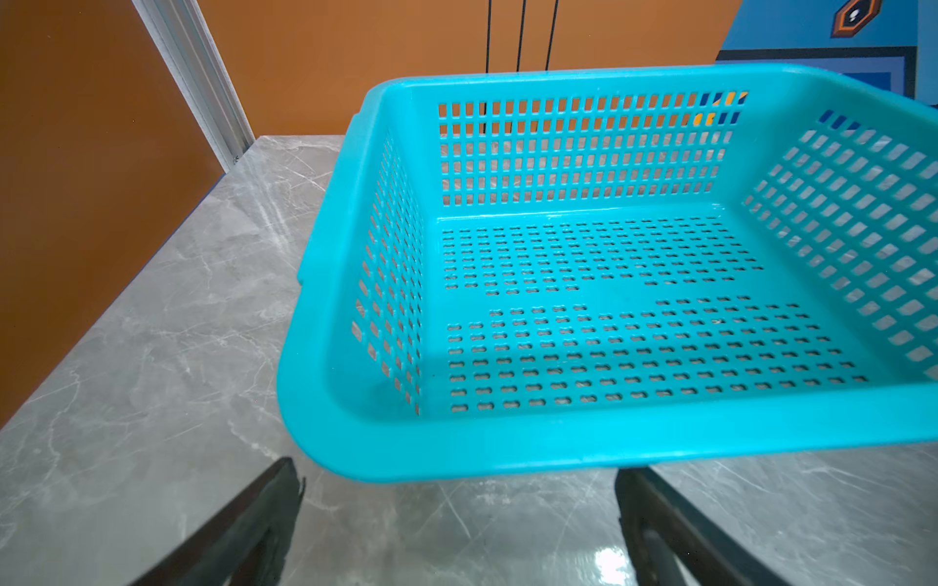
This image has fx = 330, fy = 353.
(1) you're the gripper. is the teal basket near x=558, y=451 less than 80 mm from your fingertips?
a. Yes
b. No
Solution: a.
